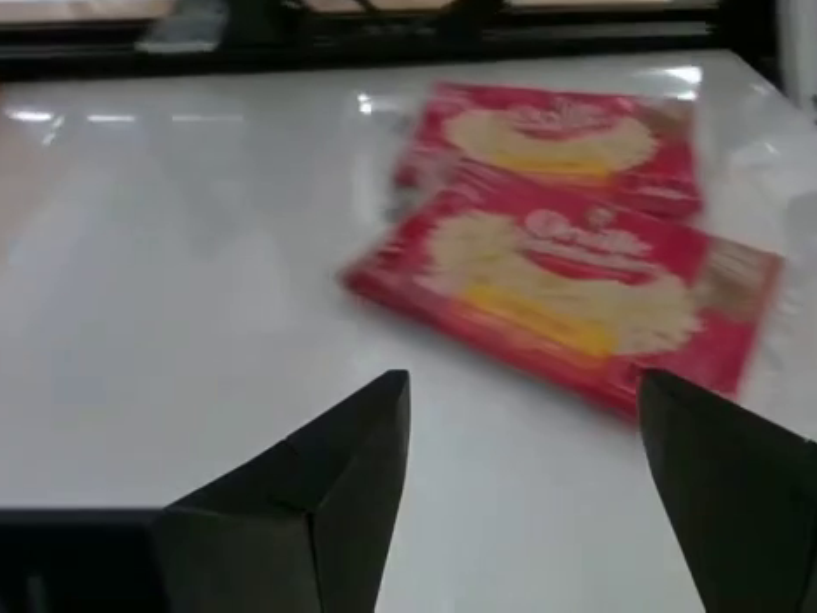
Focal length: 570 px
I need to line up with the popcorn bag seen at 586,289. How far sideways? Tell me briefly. It's 3.5 centimeters right.
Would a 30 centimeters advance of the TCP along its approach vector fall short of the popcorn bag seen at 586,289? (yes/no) No
